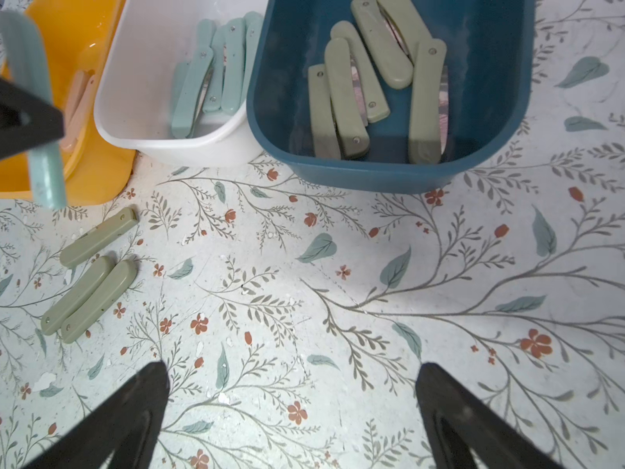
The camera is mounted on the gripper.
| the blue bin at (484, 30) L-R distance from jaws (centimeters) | 14.6 to the right |
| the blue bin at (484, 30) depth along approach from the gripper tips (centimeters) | 18.2 |
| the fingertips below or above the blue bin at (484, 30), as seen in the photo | below |
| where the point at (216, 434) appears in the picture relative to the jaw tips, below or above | below |
